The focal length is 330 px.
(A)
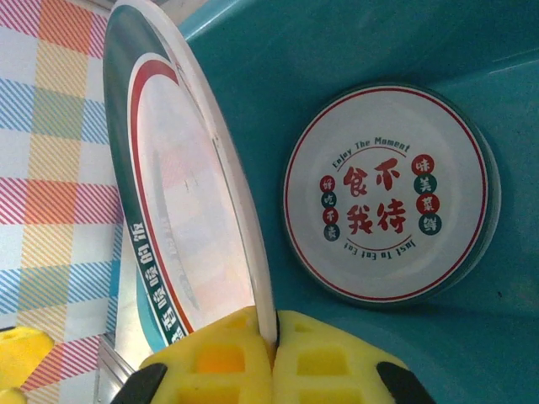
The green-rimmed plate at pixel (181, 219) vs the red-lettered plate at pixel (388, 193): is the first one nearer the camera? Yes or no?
Yes
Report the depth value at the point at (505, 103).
24 cm
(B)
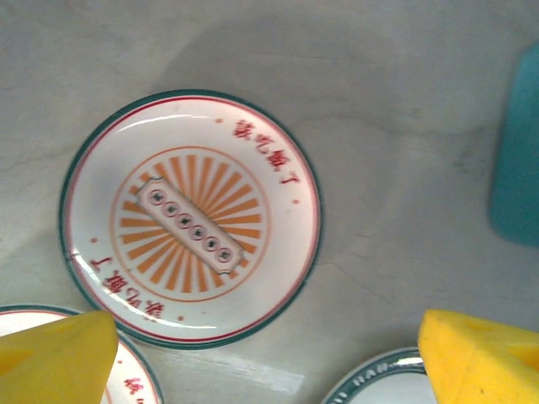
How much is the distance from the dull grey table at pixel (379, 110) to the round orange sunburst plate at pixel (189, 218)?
17 cm
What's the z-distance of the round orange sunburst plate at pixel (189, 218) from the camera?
24 cm
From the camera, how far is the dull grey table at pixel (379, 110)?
27 cm
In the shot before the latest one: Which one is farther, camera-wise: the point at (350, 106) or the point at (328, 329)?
The point at (350, 106)
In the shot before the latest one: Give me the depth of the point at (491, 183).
22 cm
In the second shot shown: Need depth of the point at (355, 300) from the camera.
27 cm
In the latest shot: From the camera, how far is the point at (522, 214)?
29 cm
